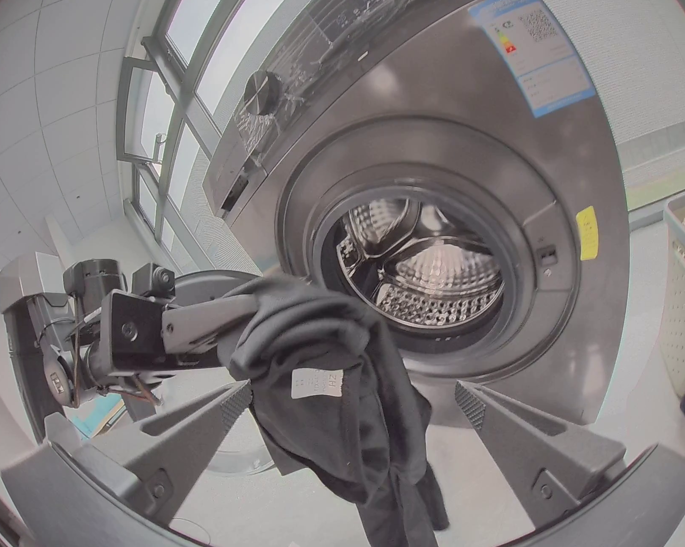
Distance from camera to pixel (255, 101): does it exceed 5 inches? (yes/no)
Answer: Yes.
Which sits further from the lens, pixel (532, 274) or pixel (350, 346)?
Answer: Pixel (532, 274).
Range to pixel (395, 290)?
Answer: 25.1 inches.
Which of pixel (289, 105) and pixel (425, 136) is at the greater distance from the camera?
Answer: Pixel (289, 105).
